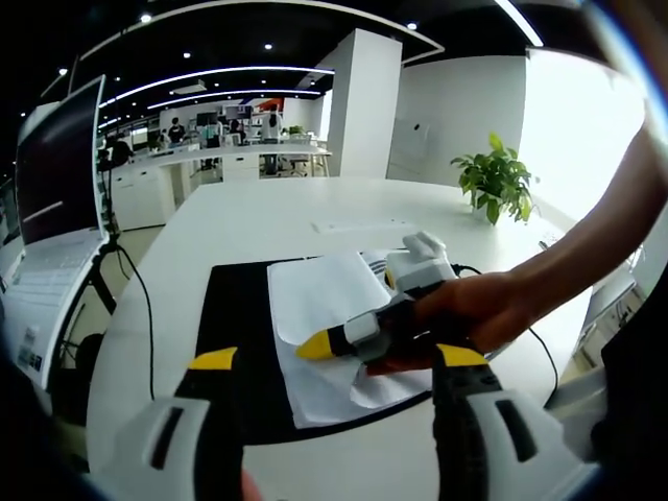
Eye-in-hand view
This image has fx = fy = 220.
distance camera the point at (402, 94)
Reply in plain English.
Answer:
Maybe 2.98 meters.
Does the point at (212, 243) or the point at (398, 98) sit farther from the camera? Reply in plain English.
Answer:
It would be the point at (398, 98).
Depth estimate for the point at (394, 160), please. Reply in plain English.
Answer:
About 3.50 meters from the camera.
